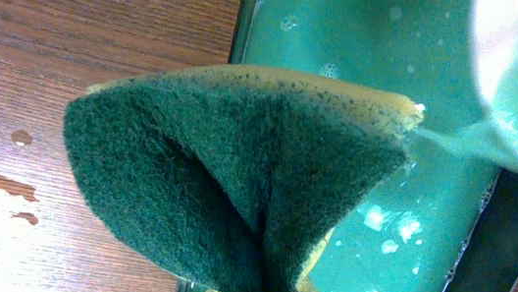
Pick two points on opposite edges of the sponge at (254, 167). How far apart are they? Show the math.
True span: about 5.1 cm
Edges: (133, 78), (335, 226)
Apparent span = sqrt((335 - 133)^2 + (226 - 78)^2) = 250 px
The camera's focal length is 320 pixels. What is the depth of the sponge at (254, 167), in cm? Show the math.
Depth = focal length * true span / apparent span = 320 * 5.1 / 250 = 6.5 cm
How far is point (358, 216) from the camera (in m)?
0.201
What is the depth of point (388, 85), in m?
0.179
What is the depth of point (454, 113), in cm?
18.7
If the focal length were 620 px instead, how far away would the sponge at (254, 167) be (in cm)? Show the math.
Depth = focal length * true span / apparent span = 620 * 5.1 / 250 = 12.6 cm
